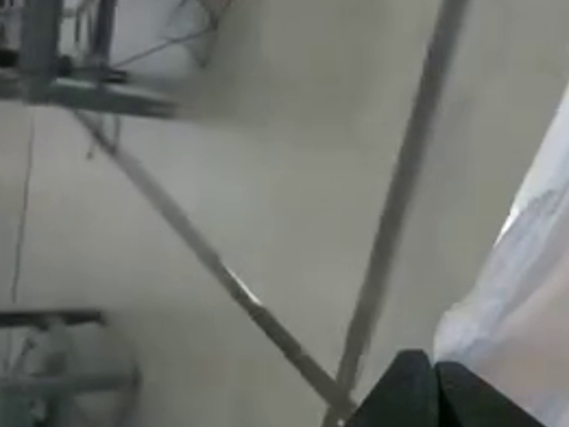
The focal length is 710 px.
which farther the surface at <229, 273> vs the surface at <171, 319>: the surface at <171, 319>
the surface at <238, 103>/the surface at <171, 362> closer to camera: the surface at <238, 103>
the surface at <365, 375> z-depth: 1.68 metres
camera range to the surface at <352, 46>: 1.80 metres
